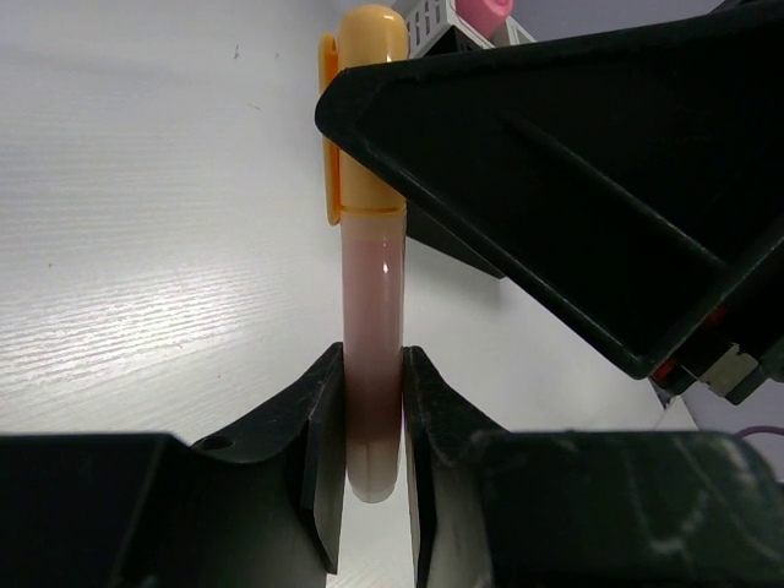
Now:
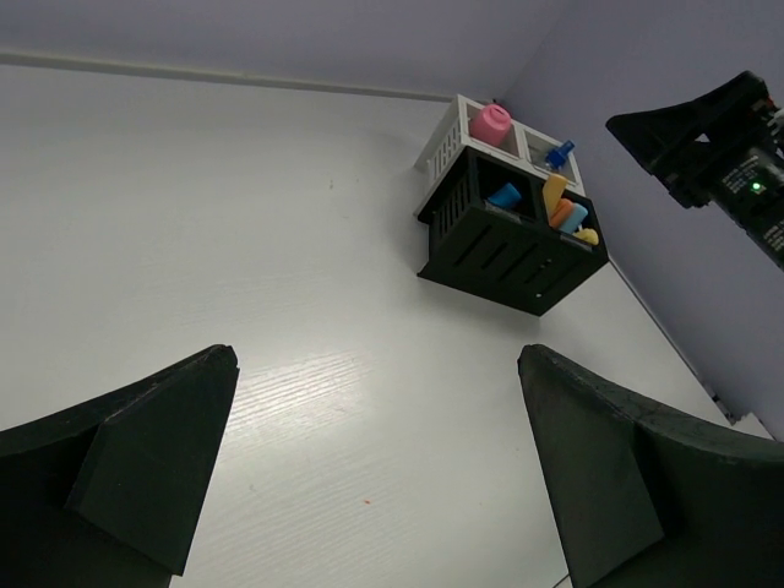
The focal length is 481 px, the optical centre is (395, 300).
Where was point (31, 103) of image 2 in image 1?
out of view
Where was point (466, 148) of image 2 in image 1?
[452, 29]
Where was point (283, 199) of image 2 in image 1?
[154, 59]
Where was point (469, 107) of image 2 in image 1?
out of view
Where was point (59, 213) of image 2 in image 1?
out of view
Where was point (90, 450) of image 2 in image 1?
on the gripper
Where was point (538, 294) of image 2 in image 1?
hidden
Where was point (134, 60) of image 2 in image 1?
out of view
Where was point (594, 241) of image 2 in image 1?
hidden
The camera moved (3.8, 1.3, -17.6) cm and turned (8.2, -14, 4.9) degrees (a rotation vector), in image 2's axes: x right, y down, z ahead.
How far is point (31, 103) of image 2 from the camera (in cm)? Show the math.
Same point in image 1: out of view, so can't triangulate
Estimated depth ≈ 48.1 cm
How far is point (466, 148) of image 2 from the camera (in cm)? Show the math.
Same point in image 1: (452, 29)
Lens distortion: small
With the camera's turn undone = (452, 29) rotated by (-8.2, 14, -4.9) degrees = (548, 93)
Disparity in x = 548 - 466 = 82 px
Pixels from centre = 548 - 395 = 153 px
Depth = (focal length · move right - pixels from centre · move ahead) / disparity = (481 · 3.8 - 153 · (-17.6)) / 82 = (1827.8 - (-2692.8)) / 82 = 4520.6 / 82 = 55.1 cm
